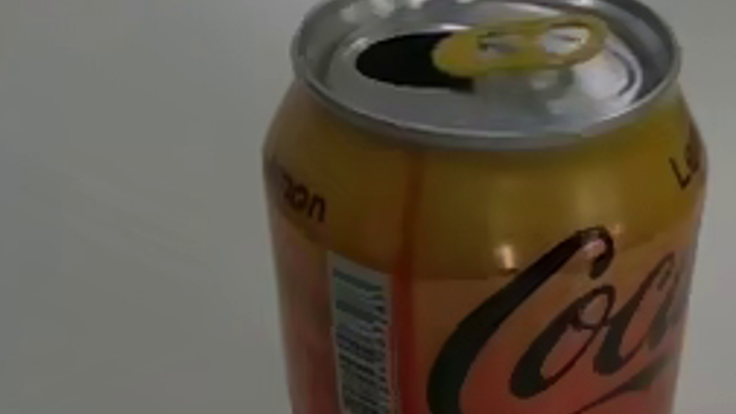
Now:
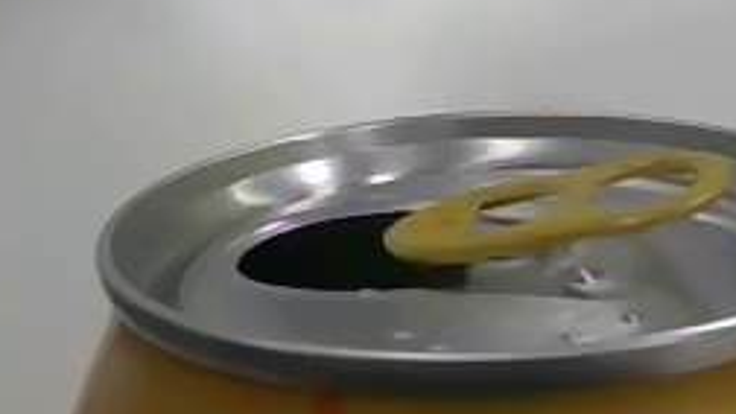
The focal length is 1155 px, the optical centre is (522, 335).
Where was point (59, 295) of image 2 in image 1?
[100, 81]
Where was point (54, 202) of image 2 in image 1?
[86, 16]
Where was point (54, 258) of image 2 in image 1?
[92, 55]
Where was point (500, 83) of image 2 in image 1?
out of view
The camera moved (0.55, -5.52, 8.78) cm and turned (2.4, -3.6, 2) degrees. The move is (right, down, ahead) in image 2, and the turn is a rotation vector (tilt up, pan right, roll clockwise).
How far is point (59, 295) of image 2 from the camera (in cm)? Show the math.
In image 1: (100, 81)
Lens distortion: small
Without the rotation = (100, 81) rotated by (-2.4, 3.6, -2) degrees = (176, 149)
Parallax in y = 149 − 295 = -146 px
Pixels from centre = 149 − 335 = -186 px
Depth = (focal length × move down − pixels from centre × move ahead) / parallax = (1155 × (-5.52) − (-186) × 8.78) / (-146) = (-6375.6 − (-1633.08)) / (-146) = -4742.52 / (-146) = 32.5 cm
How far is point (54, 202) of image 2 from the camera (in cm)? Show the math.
In image 1: (86, 16)
Lens distortion: small
Without the rotation = (86, 16) rotated by (-2.4, 3.6, -2) degrees = (161, 87)
Parallax in y = 87 − 202 = -115 px
Pixels from centre = 87 − 335 = -248 px
Depth = (focal length × move down − pixels from centre × move ahead) / parallax = (1155 × (-5.52) − (-248) × 8.78) / (-115) = (-6375.6 − (-2177.44)) / (-115) = -4198.16 / (-115) = 36.5 cm
